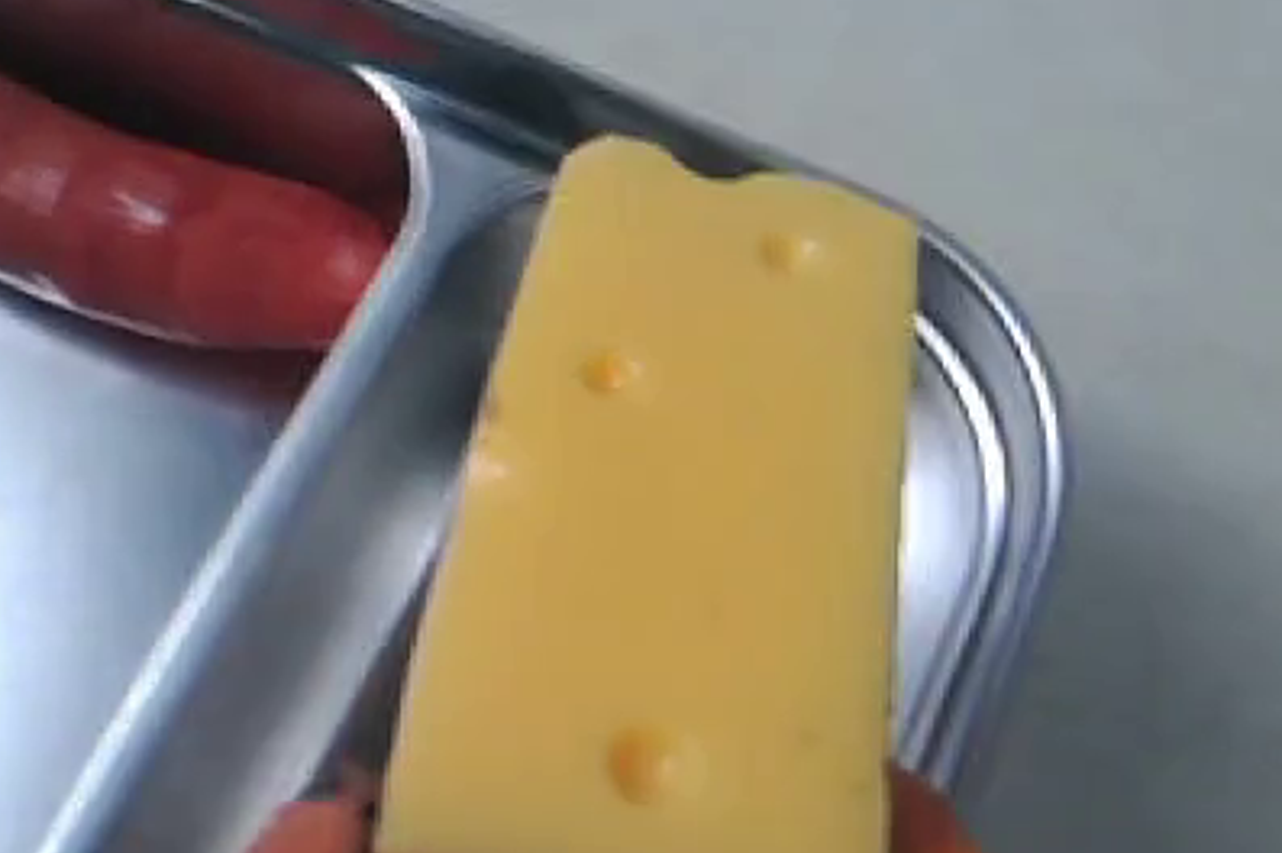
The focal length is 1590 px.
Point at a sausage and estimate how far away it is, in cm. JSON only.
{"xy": [179, 243], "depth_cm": 22.6}
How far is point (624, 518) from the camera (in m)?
0.113
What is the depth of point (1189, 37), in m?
0.282
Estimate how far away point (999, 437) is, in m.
0.193
